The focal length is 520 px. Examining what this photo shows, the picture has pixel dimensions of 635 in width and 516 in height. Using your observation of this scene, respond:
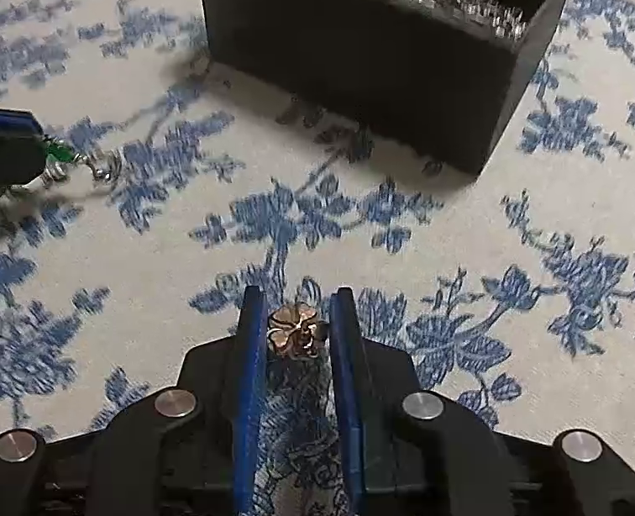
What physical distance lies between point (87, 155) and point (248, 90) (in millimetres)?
71

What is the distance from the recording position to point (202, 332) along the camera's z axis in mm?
146

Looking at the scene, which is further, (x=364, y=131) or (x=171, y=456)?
(x=364, y=131)

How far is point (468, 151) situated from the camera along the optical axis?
17.1 centimetres

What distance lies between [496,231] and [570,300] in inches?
1.36

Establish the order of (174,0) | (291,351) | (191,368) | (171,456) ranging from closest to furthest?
(171,456) → (191,368) → (291,351) → (174,0)

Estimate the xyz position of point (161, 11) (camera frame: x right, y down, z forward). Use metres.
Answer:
(-0.082, -0.127, 0.240)

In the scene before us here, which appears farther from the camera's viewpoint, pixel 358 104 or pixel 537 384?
pixel 358 104

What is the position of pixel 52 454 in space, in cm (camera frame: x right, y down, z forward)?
(-4.3, 3.4, 7.4)

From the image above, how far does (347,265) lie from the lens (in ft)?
0.523

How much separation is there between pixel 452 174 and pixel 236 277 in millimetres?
85

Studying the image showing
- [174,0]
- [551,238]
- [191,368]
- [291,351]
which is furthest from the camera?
[174,0]

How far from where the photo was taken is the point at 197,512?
72mm

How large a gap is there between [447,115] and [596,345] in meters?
0.090

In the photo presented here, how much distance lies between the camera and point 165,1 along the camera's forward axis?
9.70 inches

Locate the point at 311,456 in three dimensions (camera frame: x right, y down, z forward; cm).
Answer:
(-0.1, 5.2, 12.7)

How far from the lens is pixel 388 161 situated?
0.183 meters

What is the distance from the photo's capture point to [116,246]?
0.161 meters

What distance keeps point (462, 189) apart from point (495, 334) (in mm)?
56

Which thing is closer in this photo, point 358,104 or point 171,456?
point 171,456

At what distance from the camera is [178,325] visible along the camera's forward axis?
0.147 meters

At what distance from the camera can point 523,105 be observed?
0.664ft

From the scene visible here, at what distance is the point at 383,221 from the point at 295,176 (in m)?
0.035
